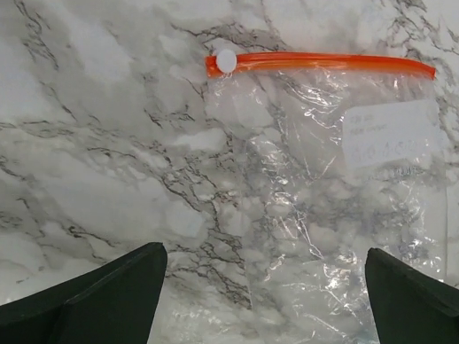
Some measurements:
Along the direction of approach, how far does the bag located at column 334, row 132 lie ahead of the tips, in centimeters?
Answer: 18.7 centimeters
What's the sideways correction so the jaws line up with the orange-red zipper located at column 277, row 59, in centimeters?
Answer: 0.7 centimeters right
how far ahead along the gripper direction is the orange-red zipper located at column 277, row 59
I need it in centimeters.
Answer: 16.9 centimeters
